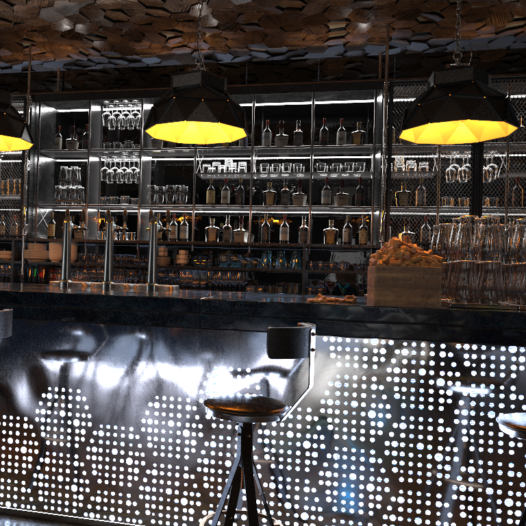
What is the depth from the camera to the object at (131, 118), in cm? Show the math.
Opposite edges: (131, 103), (131, 129)
Physical size across the line of sight ≈ 28.0 cm
Size in the image = 129 - 103 = 26 px
Focal length ≈ 610 px
Depth = focal length * physical size / size in the image = 610 * 28.0 / 26 = 656.9 cm
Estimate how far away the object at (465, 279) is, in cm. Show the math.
Opposite edges: (464, 260), (463, 303)
Physical size across the line of sight ≈ 19.4 cm
Size in the image = sqrt((464 - 463)^2 + (303 - 260)^2) = 43 px
Depth = focal length * physical size / size in the image = 610 * 19.4 / 43 = 275.2 cm
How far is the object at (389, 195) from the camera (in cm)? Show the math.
Opposite edges: (388, 185), (389, 204)
Physical size across the line of sight ≈ 18.8 cm
Size in the image = sqrt((389 - 388)^2 + (204 - 185)^2) = 19 px
Depth = focal length * physical size / size in the image = 610 * 18.8 / 19 = 603.6 cm
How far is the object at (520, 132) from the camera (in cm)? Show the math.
Opposite edges: (519, 115), (519, 143)
Physical size across the line of sight ≈ 25.1 cm
Size in the image = 143 - 115 = 28 px
Depth = focal length * physical size / size in the image = 610 * 25.1 / 28 = 546.8 cm
